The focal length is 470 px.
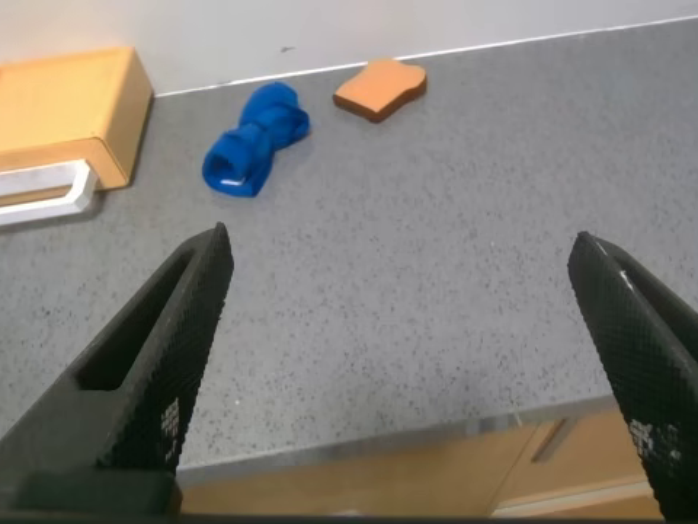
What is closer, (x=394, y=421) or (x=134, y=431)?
(x=134, y=431)

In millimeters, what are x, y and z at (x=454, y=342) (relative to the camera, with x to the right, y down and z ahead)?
(93, 71, 410)

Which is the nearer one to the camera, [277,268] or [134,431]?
[134,431]

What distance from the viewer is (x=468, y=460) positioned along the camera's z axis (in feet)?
1.39

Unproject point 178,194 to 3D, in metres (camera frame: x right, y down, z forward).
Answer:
(-0.205, -0.081, 0.574)

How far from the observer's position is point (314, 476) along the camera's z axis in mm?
400

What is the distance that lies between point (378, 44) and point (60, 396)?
2.361 ft

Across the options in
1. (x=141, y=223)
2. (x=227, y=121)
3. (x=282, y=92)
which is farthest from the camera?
(x=227, y=121)

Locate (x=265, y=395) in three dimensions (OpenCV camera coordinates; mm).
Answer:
(-70, 113, 400)

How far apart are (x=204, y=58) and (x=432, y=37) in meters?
0.34

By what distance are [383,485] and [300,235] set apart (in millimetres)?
263

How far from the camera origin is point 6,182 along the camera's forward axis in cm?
55.6

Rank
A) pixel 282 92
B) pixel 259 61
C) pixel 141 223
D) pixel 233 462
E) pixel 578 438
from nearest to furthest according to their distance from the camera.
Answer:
pixel 233 462
pixel 578 438
pixel 141 223
pixel 282 92
pixel 259 61

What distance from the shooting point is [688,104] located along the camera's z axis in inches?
22.76

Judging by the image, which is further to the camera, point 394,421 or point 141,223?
point 141,223

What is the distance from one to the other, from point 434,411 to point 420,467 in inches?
3.33

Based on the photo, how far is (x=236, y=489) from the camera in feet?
1.31

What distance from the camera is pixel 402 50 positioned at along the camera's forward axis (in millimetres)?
712

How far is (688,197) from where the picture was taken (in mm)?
483

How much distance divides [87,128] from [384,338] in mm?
418

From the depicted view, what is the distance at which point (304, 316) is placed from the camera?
444 mm

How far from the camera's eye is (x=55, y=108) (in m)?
0.59

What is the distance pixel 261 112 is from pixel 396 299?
11.62 inches
